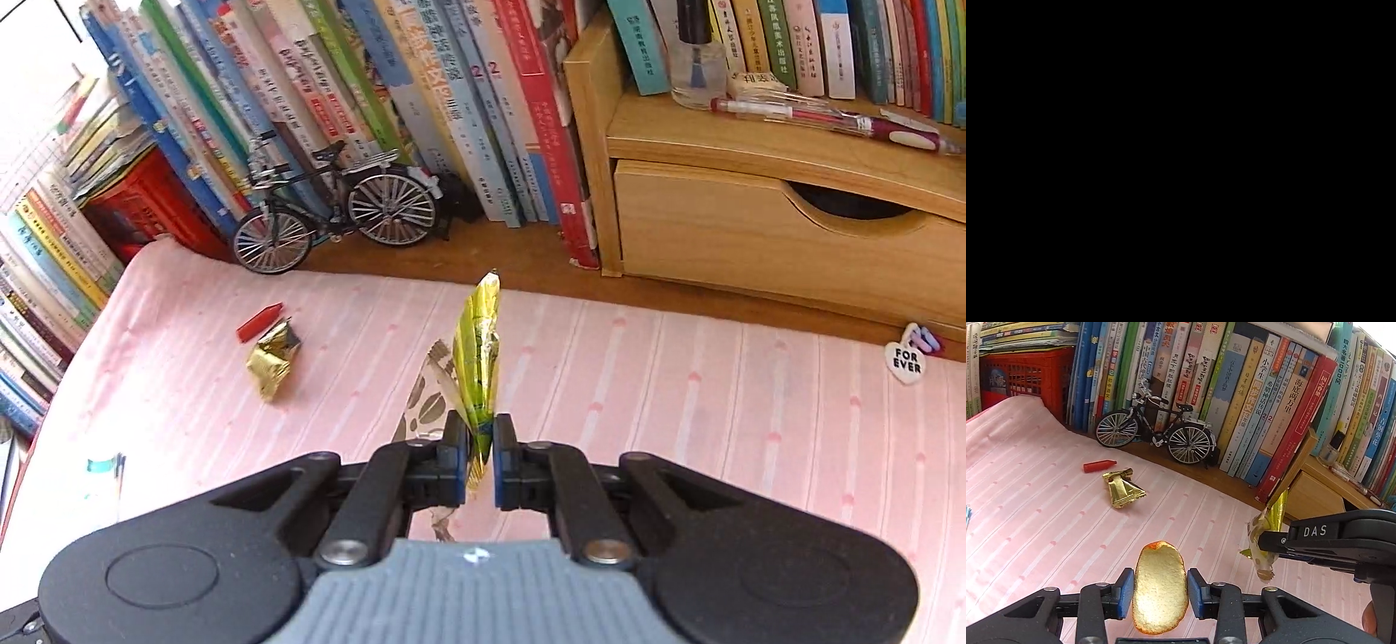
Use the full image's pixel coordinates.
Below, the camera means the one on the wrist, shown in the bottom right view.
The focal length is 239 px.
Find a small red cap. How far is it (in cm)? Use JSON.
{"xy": [1099, 465], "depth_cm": 30.9}
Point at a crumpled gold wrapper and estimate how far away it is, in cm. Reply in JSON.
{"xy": [1124, 490], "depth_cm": 26.7}
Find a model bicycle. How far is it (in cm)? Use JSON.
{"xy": [1157, 428], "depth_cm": 36.0}
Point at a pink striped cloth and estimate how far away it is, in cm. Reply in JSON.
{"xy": [1037, 513], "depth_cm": 24.4}
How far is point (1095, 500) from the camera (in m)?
0.275
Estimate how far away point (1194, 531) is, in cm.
27.5
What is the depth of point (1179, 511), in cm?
29.2
